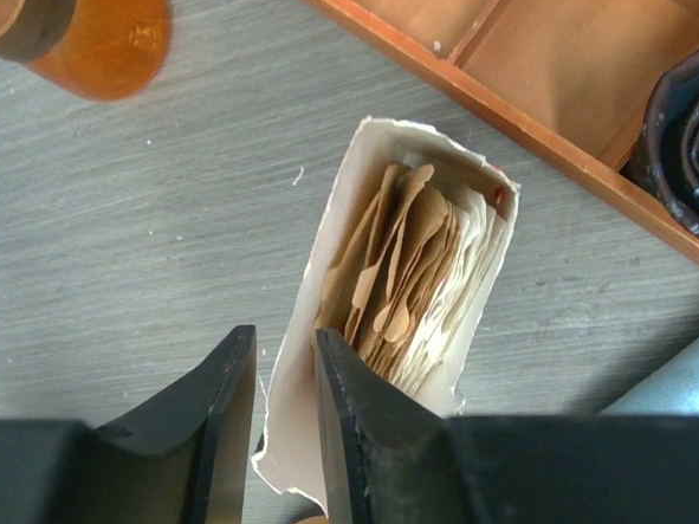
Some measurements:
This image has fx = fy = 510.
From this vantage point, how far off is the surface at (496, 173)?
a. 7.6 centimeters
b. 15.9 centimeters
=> b
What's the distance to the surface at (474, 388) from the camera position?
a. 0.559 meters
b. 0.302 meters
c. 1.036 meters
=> b
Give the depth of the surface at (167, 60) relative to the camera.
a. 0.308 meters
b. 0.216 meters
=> a
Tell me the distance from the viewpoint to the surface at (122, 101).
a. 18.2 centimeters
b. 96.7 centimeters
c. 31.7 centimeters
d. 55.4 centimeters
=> c
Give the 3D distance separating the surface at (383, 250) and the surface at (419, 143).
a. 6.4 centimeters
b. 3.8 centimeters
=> b
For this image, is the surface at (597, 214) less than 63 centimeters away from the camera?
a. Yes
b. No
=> a
